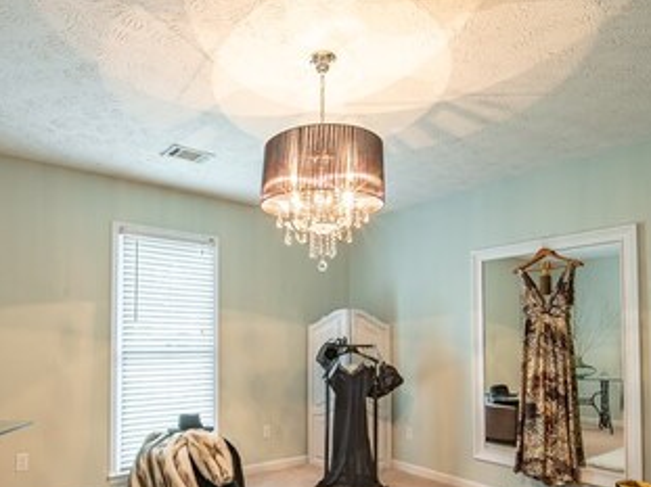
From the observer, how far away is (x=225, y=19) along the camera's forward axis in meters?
2.11

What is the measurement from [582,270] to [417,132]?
1664mm

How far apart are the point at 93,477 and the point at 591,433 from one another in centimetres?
373

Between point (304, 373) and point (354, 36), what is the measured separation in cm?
334

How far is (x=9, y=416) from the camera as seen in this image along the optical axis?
2978 mm

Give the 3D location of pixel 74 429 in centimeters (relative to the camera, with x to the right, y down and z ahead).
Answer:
(-192, 142, 324)

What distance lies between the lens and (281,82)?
8.54 ft

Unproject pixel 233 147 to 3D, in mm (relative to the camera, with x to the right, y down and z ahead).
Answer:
(-666, -621, 3395)

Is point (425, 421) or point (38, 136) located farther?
point (425, 421)

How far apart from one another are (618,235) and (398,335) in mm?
1962

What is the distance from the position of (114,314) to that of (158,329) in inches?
15.6

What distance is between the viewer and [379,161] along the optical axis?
2263 mm

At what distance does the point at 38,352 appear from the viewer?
320 cm

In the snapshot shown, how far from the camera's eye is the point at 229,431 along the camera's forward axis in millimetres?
4092

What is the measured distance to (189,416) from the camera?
3.33 meters

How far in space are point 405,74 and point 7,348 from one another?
3.09 m

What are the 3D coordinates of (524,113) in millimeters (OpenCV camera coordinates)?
(1114, -700, 3153)

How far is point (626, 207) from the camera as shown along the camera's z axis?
3.64 meters

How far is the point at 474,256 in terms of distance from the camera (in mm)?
4355

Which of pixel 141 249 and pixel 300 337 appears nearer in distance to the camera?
pixel 141 249

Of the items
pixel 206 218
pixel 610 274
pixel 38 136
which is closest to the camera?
pixel 38 136

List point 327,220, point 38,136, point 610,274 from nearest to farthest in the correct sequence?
point 327,220, point 38,136, point 610,274
